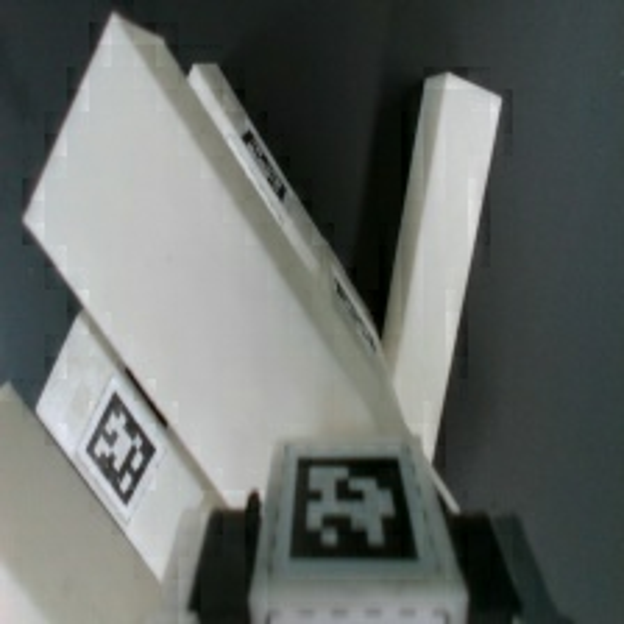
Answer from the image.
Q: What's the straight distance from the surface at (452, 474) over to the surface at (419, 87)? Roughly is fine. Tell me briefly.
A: Around 10 cm, point to point.
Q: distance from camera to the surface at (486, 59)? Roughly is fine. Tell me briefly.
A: Estimated at 18 cm.
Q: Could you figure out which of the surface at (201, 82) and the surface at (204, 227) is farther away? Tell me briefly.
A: Farther: the surface at (201, 82)
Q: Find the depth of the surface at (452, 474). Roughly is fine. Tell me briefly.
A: About 20 cm.
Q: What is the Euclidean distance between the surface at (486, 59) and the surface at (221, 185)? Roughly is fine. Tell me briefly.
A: Close to 14 cm.
